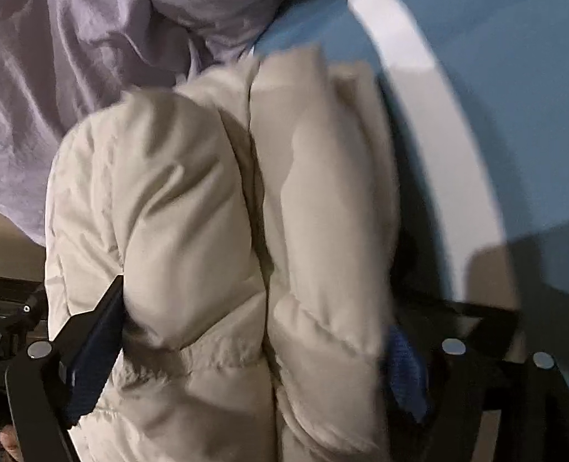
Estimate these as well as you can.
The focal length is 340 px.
Please report the distance between the lens and the spot at pixel 80,10. (Unit: centimeters)
21.0
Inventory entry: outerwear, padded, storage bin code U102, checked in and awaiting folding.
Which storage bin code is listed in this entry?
The storage bin code listed is U102.
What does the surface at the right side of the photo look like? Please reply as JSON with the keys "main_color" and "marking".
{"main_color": "blue", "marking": "white stripe"}
Which of the spot at pixel 77,382 or the spot at pixel 336,121 is the shorter distance from the camera?
spot at pixel 77,382
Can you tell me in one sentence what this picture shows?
A shiny beige, padded garment that looks like a puffer jacket lies bunched up on a blue surface with a white stripe, with lavender-grey fabric behind it and black gripper parts along the bottom.
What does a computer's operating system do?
An operating system manages the computer's hardware and lets other programs run on it.
Work out how far the jacket at 237,250 is from the camera's viewpoint. (Unit: centimeters)
10.8
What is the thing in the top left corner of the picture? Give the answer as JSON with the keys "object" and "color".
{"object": "wrinkled fabric", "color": "lavender-grey"}
